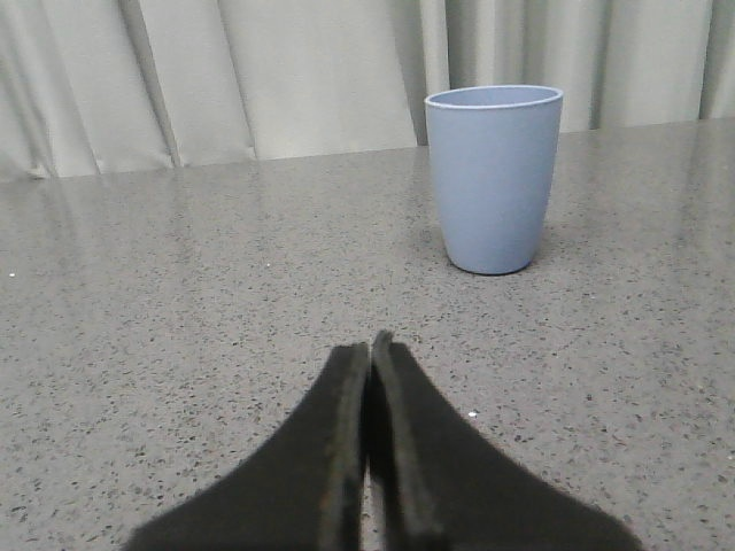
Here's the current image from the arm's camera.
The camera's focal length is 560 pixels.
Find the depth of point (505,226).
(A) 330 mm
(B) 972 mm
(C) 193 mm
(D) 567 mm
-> (A)
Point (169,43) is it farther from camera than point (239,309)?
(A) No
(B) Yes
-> (B)
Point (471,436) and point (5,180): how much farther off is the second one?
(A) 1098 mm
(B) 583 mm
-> (B)
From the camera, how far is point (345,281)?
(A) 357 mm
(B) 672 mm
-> (A)
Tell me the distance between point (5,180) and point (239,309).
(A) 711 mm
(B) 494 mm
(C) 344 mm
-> (B)
